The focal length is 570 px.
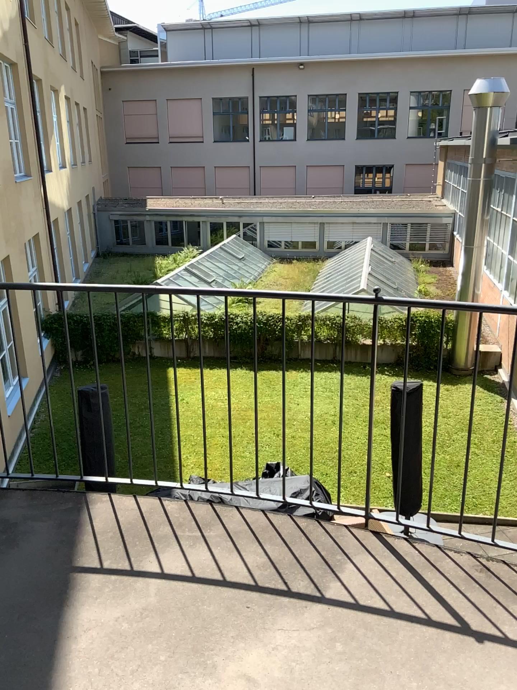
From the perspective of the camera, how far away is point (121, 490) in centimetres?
274

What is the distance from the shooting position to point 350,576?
7.15 ft

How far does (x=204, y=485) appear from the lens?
9.07 feet

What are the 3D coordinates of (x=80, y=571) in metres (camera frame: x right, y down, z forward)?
(-0.69, 0.91, 2.23)

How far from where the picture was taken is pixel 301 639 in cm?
192

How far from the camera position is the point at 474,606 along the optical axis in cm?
202

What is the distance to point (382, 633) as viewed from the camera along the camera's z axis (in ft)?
6.36

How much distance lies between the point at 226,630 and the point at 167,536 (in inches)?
22.4

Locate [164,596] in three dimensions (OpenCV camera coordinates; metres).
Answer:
(-0.34, 0.95, 2.12)

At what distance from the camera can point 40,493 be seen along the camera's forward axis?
2752 mm

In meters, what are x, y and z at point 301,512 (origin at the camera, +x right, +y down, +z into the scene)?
(0.20, 0.77, 2.54)

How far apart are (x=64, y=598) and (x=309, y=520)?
3.37 feet

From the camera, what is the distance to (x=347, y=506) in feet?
8.40

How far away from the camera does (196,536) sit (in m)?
2.43
